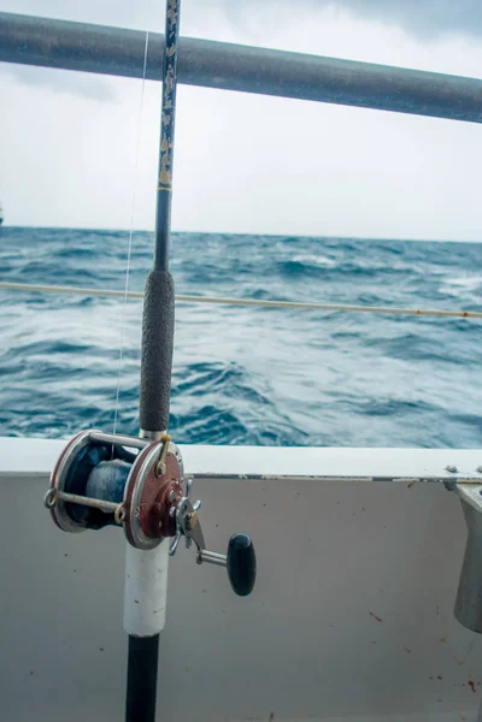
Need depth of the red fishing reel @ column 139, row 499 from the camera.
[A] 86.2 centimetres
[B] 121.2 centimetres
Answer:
[A] 86.2 centimetres
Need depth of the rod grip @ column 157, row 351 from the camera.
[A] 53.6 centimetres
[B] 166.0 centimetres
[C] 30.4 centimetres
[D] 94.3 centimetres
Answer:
[D] 94.3 centimetres
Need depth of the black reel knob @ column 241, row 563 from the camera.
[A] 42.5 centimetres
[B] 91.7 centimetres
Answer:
[B] 91.7 centimetres
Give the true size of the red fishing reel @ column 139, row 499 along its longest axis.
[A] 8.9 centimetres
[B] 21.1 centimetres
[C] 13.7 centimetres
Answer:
[B] 21.1 centimetres
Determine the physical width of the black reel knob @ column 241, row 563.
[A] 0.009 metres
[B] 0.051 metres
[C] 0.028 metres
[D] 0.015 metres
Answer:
[C] 0.028 metres
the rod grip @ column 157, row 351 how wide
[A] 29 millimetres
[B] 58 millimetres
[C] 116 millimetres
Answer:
[A] 29 millimetres
